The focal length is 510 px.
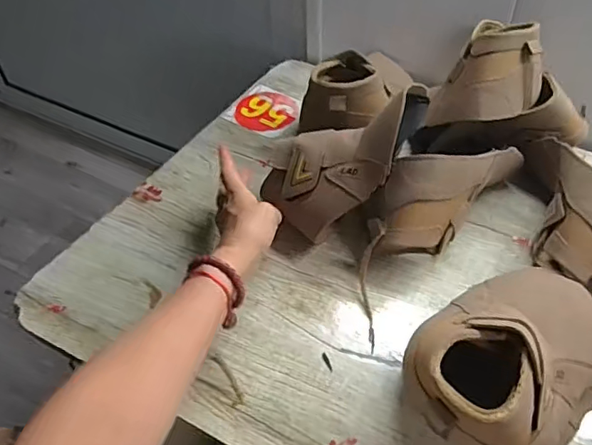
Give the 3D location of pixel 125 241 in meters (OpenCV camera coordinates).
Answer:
(-0.201, 0.022, 0.631)

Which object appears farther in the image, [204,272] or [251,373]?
[251,373]

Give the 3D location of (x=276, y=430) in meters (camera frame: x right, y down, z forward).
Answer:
(-0.016, 0.191, 0.480)

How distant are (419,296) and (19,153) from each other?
1582 millimetres

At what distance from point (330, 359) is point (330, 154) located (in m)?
0.226

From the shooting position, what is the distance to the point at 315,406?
1.620ft

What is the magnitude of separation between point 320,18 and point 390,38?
0.409ft

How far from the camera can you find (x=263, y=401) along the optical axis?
1.636 feet

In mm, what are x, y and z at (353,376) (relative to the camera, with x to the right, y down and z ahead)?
(59, 154, 512)

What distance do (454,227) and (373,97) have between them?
7.92 inches

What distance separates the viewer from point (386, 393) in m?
0.499

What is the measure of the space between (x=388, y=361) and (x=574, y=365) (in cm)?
17.9

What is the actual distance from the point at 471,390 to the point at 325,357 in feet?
0.528

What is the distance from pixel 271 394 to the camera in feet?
1.649

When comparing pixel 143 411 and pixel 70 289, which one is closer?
pixel 143 411

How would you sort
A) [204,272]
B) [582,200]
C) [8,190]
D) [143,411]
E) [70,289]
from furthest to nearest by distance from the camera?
[8,190], [70,289], [582,200], [204,272], [143,411]

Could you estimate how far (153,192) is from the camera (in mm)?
697

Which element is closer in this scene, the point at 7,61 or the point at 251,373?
the point at 251,373

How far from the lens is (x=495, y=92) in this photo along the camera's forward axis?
59.8cm

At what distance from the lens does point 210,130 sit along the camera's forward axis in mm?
792

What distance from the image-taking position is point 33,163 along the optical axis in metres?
1.719

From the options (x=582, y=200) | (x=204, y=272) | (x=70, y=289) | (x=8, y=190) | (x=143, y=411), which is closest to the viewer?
(x=143, y=411)

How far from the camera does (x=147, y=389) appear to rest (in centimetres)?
37.1
